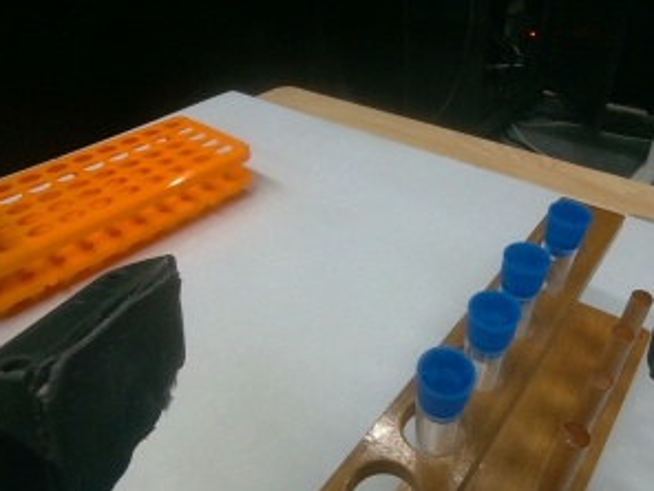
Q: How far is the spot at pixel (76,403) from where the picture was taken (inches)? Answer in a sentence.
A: It's about 2.5 in away.
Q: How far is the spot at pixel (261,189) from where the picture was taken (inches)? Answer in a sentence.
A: It's about 18.5 in away.
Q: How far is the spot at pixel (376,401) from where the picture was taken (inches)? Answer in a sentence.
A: It's about 10.6 in away.
